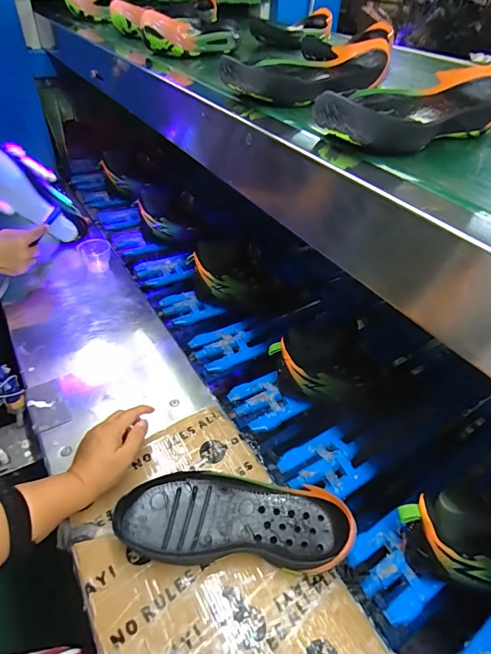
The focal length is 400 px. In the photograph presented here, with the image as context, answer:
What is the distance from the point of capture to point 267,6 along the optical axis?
140.1cm

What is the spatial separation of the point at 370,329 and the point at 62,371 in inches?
19.06

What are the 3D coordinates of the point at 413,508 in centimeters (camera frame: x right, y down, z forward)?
(18.8, 20.3, 45.1)

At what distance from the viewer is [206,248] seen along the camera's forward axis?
0.802 m

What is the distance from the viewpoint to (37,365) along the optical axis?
66.1cm

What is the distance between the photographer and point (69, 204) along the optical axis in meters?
0.883

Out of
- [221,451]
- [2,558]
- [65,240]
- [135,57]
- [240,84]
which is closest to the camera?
[2,558]

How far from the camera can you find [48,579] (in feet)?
1.545

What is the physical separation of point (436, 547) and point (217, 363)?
42.1 cm

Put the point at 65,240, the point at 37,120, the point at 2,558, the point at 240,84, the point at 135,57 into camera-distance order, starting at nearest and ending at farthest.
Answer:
the point at 2,558 → the point at 240,84 → the point at 135,57 → the point at 65,240 → the point at 37,120

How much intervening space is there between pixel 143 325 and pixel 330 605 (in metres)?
0.507

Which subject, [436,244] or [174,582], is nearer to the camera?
[174,582]

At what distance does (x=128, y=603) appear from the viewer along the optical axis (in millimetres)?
424

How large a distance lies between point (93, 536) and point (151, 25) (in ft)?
2.396

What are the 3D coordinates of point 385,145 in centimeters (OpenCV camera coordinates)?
(12.3, -15.8, 34.1)

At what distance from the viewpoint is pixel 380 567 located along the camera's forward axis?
1.596 feet

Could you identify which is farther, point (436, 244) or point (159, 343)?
point (159, 343)

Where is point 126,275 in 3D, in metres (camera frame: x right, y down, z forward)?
(-0.249, -0.110, 0.849)

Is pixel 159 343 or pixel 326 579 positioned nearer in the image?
pixel 326 579

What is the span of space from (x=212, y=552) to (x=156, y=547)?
0.061m

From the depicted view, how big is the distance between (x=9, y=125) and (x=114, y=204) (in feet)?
1.171

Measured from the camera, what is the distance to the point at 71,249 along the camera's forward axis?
2.872 ft

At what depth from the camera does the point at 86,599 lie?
0.426 m
